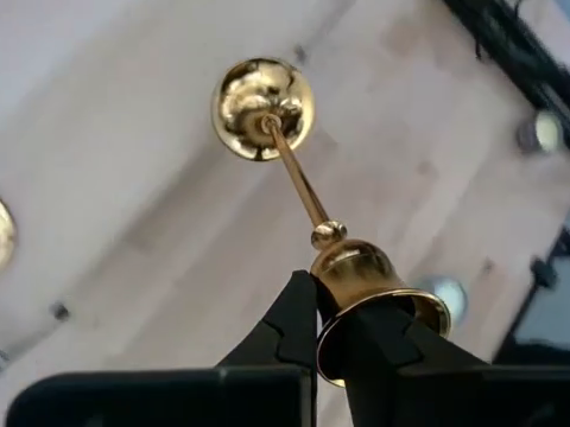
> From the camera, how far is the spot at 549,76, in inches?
It's roughly 22.4 inches from the lens.
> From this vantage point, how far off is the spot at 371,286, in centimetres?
The spot at 371,286 sits about 8.9 centimetres away.
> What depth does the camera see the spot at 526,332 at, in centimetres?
The camera is 61.6 centimetres from the spot at 526,332.
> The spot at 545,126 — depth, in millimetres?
Estimated at 577 millimetres.
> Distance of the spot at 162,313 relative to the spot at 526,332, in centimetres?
Somewhere around 57.0 centimetres.
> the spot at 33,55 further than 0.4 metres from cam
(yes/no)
no
